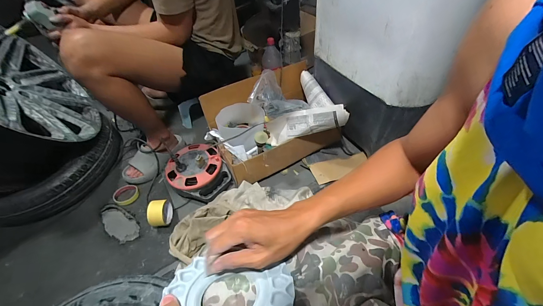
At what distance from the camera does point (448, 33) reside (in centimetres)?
52.3

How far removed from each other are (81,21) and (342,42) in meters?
0.817

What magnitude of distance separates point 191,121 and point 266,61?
0.449 meters

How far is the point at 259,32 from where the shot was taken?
1.332m

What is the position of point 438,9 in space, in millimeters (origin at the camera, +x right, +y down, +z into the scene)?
(339, -291, 495)

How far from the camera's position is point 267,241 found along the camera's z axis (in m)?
0.320

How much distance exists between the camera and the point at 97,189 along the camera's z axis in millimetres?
970

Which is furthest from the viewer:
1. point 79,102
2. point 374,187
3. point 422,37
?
point 79,102

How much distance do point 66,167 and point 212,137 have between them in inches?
21.26

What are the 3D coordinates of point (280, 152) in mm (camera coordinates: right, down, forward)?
(33, -1, 878)

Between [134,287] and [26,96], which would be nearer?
[134,287]

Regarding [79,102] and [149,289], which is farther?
[79,102]

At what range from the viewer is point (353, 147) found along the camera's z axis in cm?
101.6

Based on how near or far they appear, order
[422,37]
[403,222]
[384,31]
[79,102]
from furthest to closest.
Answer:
[79,102]
[384,31]
[422,37]
[403,222]

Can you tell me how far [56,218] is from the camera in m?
0.887

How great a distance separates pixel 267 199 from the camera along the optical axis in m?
0.829

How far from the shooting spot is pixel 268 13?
1.145 meters

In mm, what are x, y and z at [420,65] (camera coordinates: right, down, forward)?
(358, -211, 587)

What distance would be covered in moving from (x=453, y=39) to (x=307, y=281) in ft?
1.929

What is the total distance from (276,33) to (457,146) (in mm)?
1195

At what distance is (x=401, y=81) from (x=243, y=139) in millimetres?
526

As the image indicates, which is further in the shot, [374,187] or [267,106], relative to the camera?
[267,106]

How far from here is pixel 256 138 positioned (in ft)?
2.527
